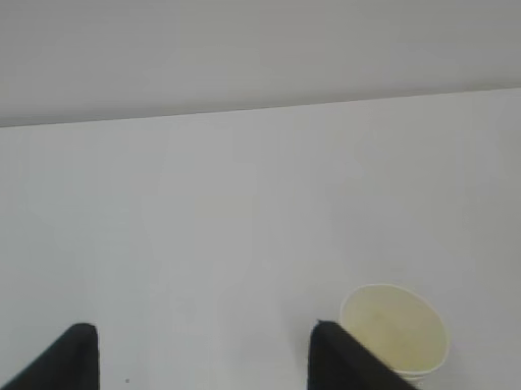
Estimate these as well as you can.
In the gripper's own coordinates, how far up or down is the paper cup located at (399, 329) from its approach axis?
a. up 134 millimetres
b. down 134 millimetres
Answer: b
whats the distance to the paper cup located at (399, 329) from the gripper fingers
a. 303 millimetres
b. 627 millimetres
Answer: a
